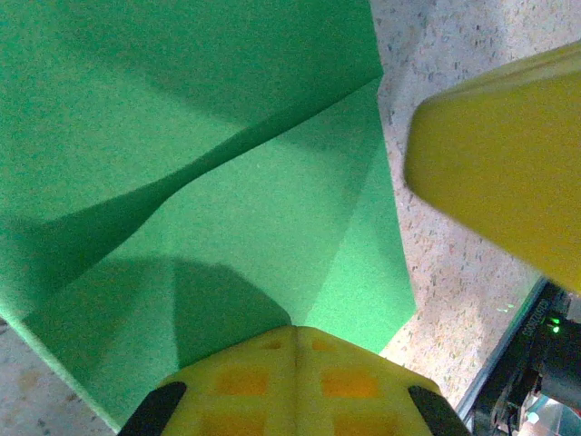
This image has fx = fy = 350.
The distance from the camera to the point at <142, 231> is 0.061 m.
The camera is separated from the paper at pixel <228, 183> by 0.071 m.
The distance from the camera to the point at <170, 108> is 0.061 m.
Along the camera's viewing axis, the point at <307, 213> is 0.088 m out.
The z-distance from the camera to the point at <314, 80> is 0.082 m.
